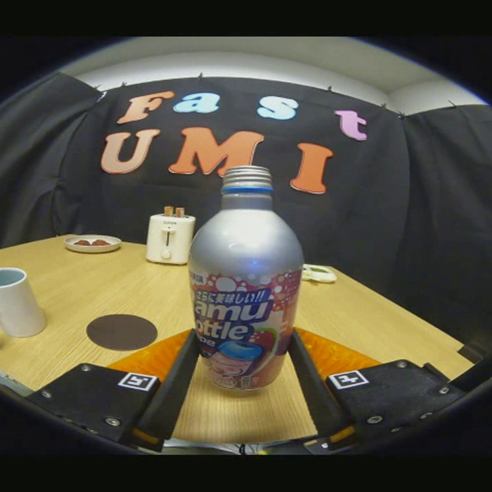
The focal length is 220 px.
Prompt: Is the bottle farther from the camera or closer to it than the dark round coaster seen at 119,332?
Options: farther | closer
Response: closer

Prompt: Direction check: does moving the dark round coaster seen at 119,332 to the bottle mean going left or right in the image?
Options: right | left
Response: right

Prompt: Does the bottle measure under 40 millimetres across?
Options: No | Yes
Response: No

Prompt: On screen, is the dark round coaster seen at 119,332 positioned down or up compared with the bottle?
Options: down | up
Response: down

